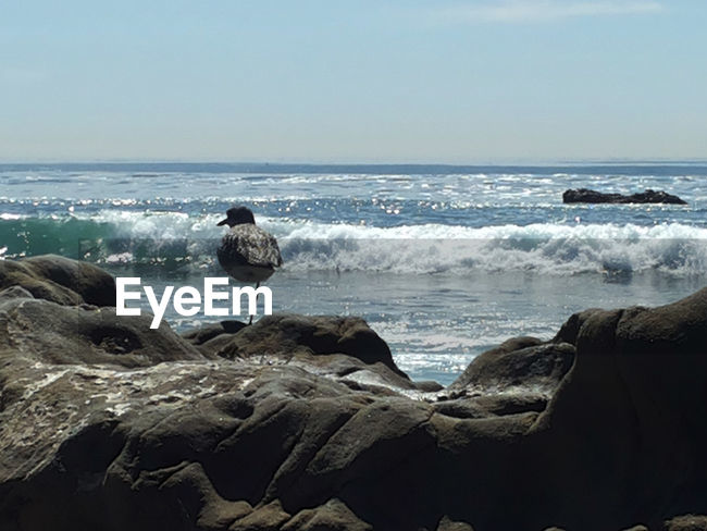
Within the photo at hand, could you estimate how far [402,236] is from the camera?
31221 millimetres

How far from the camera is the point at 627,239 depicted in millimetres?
28381

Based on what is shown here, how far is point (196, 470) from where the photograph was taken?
4.99 m

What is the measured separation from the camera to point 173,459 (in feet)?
16.6

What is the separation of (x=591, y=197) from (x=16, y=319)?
4182 centimetres

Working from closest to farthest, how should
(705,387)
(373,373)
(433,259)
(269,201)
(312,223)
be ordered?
(705,387) → (373,373) → (433,259) → (312,223) → (269,201)

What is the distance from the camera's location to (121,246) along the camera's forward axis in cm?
3350

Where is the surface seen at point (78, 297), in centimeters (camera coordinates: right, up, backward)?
(-158, -18, -786)

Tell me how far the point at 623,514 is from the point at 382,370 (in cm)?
318

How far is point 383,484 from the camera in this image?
15.7 ft

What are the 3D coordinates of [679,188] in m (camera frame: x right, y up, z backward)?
(14.95, 3.51, -64.33)

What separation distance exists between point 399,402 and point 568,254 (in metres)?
22.8

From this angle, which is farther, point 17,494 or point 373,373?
point 373,373

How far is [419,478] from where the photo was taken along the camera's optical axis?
4806 mm

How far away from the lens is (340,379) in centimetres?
678

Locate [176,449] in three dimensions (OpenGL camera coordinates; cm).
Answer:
(-65, -68, -506)

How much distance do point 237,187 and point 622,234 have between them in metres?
41.8

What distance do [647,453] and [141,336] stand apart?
291 cm

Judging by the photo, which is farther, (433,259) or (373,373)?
(433,259)

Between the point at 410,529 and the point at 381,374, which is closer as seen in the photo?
the point at 410,529

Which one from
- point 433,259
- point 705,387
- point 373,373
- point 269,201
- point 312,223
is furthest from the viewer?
point 269,201

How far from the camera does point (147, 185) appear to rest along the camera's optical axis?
7410cm

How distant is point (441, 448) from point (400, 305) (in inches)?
563
